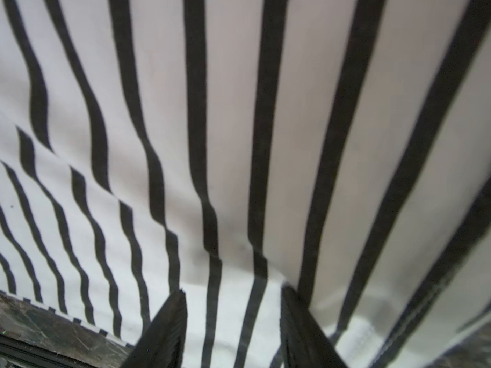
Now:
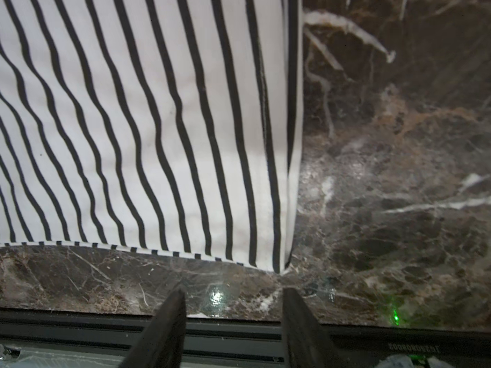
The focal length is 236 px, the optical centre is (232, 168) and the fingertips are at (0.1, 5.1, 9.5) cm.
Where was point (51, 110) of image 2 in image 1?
[26, 164]
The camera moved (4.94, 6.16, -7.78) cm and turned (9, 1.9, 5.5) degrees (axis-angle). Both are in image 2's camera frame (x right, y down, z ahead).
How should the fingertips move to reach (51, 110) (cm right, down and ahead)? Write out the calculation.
Same point in image 1: (26, 164)
Lens distortion: small
With the camera's turn undone = (26, 164) rotated by (-9, -1.9, -5.5) degrees = (11, 223)
Disparity in y = 223 - 110 = 113 px
Pixels from centre = 223 - 168 = 55 px
Depth = (focal length × move down - pixels from centre × move ahead) / disparity = (236 × 6.16 - 55 × (-7.78)) / 113 = (1453.76 - (-427.9)) / 113 = 1881.66 / 113 = 16.7 cm
Right of the camera ≈ -12.9 cm
Down from the camera ≈ -3.9 cm
From the fingertips = (right, down, depth) - fingertips = (-12.9, -3.9, 16.7) - (0.1, 5.1, 9.5) = (-13.0, -9.0, 7.2) cm
Would closing now pinch that exact spot? no
